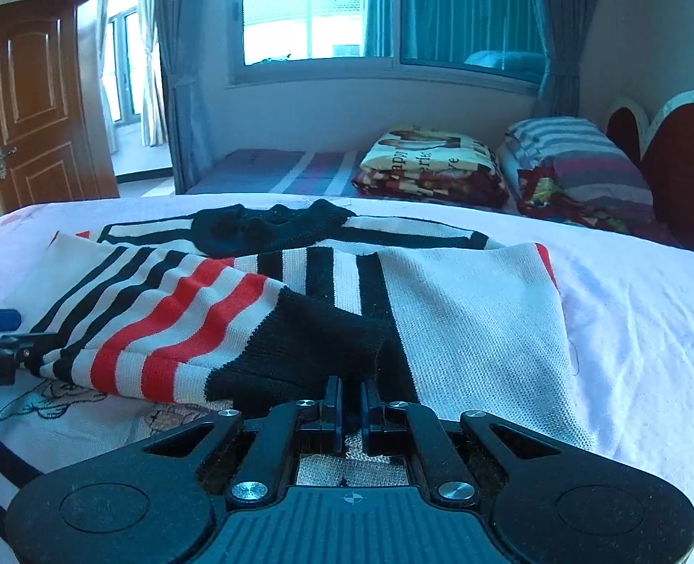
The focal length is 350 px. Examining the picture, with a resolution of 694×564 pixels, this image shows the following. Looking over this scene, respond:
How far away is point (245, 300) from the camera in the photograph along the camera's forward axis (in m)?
0.21

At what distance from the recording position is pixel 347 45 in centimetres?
154.5

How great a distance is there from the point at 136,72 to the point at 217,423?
417.1 cm

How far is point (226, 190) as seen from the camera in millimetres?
1246

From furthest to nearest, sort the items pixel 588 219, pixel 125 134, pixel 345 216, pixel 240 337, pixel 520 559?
1. pixel 125 134
2. pixel 588 219
3. pixel 345 216
4. pixel 240 337
5. pixel 520 559

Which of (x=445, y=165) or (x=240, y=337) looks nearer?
(x=240, y=337)

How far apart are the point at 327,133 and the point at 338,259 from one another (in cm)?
156.0

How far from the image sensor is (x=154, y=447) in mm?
64

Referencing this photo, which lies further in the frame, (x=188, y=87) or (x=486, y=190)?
(x=188, y=87)

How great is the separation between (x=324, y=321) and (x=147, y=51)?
12.797ft

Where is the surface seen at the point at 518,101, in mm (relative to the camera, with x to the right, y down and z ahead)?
(823, -891, 1387)

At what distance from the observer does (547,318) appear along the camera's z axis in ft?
0.61

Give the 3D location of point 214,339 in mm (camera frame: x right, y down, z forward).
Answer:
(-74, 31, 183)

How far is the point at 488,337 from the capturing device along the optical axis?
0.18 metres

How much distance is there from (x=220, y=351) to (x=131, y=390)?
5.4 centimetres

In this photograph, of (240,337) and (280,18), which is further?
(280,18)

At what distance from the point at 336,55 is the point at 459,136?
2.782 feet

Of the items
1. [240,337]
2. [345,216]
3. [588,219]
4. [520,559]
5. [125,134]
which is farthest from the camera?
[125,134]

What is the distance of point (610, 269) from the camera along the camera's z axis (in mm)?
254

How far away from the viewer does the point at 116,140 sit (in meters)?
2.97

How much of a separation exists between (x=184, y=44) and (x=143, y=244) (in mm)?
1669

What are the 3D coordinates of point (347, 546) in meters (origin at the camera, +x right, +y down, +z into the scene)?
(0.000, 0.040, 0.042)

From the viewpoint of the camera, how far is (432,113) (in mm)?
1504
